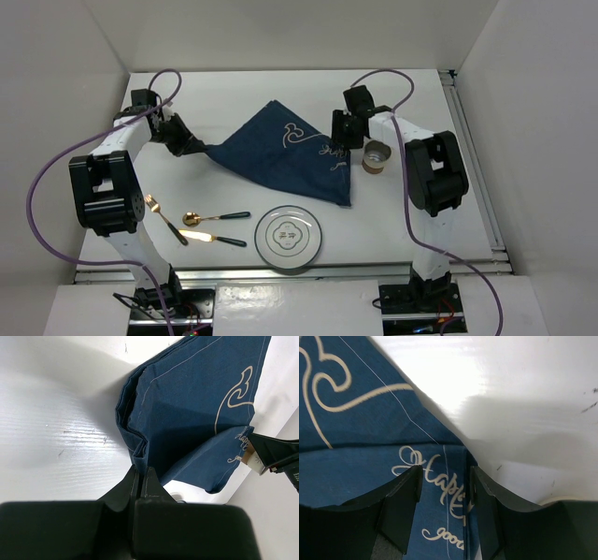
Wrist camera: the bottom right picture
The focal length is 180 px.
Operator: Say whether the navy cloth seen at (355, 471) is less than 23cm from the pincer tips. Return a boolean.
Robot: True
